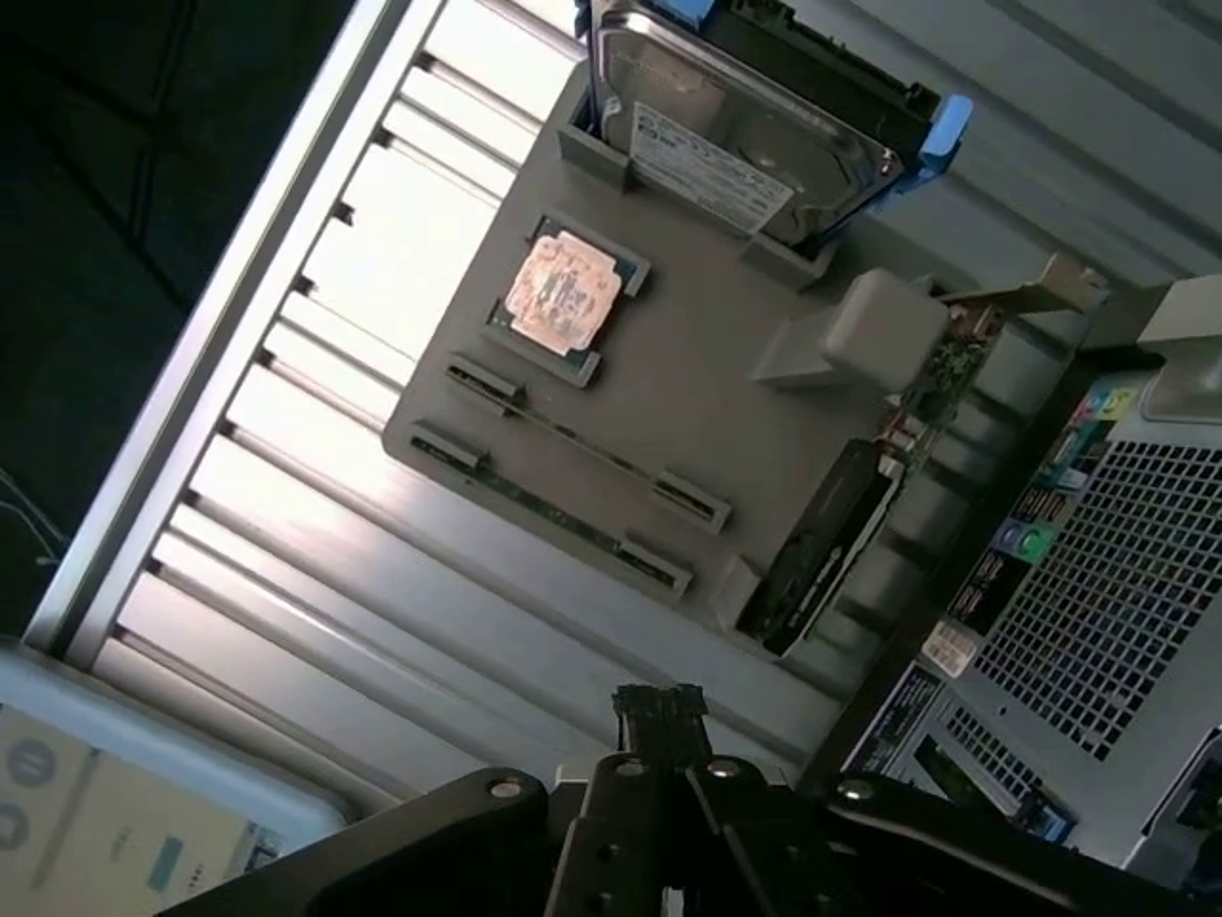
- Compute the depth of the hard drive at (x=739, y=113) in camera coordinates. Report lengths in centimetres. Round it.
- Roughly 22cm.
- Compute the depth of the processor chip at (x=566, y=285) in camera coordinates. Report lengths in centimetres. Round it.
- Roughly 34cm.
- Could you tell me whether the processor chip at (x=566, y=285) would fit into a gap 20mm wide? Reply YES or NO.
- NO.
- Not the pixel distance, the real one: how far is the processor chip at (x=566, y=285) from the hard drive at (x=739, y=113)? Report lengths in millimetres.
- Around 133mm, point to point.
